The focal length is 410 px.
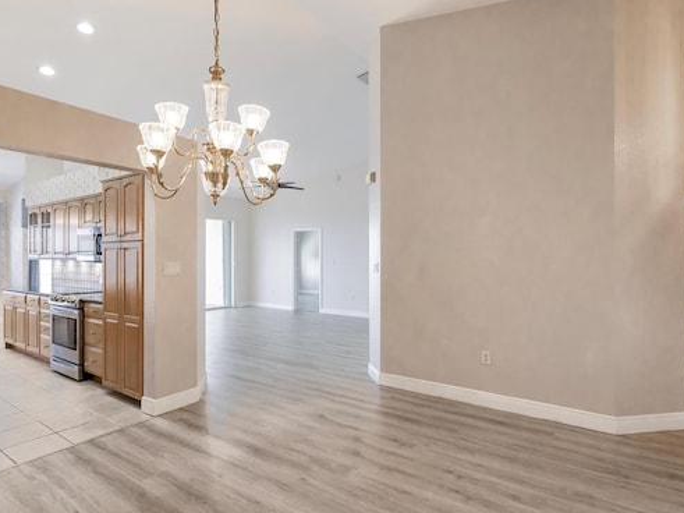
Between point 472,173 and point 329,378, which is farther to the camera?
point 329,378

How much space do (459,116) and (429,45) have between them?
0.81m

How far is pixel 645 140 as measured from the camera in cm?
350

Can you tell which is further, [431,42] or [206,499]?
[431,42]

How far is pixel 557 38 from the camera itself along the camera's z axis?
11.9ft

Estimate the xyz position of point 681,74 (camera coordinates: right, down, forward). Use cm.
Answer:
(281, -151, 360)

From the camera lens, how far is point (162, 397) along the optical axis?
3550mm

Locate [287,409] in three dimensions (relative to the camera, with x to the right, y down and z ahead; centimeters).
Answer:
(-50, 139, 370)

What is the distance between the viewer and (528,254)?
3.74m

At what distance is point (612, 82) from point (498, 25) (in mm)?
1112

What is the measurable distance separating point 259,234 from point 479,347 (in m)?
8.47

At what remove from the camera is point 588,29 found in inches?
139

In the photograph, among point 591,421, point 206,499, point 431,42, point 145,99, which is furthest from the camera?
point 145,99

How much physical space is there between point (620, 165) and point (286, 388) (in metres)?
3.64

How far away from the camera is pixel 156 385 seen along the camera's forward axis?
353cm

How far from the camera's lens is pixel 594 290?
3.50 meters

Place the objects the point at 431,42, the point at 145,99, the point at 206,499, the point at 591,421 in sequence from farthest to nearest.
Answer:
the point at 145,99 > the point at 431,42 > the point at 591,421 > the point at 206,499

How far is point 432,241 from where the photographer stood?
4.16 m

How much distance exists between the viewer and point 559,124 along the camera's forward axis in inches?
143

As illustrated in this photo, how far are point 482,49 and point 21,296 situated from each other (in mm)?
6632

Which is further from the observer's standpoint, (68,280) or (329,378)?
(68,280)

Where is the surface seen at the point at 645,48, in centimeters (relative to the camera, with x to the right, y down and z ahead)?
(246, -169, 352)

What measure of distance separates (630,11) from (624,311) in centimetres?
242
